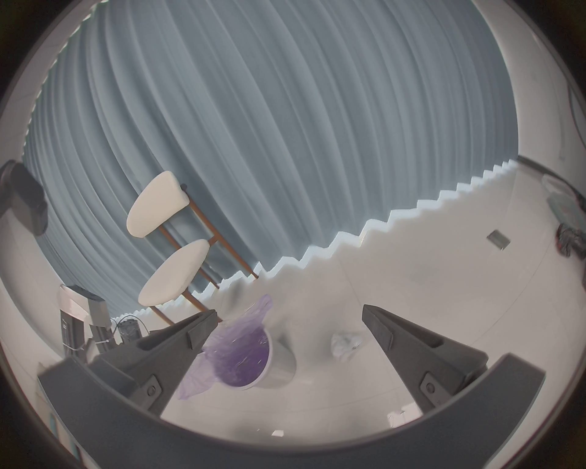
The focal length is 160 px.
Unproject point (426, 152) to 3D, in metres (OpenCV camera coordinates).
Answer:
(0.747, -0.457, 0.649)

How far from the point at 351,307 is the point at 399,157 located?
77.6 cm

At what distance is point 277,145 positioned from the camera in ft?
2.022

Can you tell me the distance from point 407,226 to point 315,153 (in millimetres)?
657

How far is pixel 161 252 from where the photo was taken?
0.842m

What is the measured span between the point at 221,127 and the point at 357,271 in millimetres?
892

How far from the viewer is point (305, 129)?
0.634 m

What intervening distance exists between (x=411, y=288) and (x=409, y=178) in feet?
1.961

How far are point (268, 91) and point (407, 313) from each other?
1.027m

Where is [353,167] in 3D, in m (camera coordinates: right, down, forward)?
(0.294, -0.320, 0.692)

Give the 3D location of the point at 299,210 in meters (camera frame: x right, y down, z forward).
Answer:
(0.040, -0.131, 0.827)

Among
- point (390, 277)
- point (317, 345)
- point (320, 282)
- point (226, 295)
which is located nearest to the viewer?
point (317, 345)

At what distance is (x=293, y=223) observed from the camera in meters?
0.873

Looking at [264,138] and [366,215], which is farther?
[366,215]

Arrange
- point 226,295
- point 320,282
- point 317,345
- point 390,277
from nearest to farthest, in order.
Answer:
point 317,345
point 390,277
point 320,282
point 226,295

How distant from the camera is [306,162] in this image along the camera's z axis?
2.277 feet

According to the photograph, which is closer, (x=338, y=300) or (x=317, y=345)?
(x=317, y=345)

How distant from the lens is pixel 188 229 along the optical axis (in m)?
0.848

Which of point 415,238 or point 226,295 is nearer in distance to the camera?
point 415,238

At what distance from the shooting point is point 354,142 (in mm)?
654

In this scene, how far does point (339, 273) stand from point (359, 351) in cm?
38.7

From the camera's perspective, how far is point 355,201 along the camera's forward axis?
2.529ft

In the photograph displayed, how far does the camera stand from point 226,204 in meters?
0.738
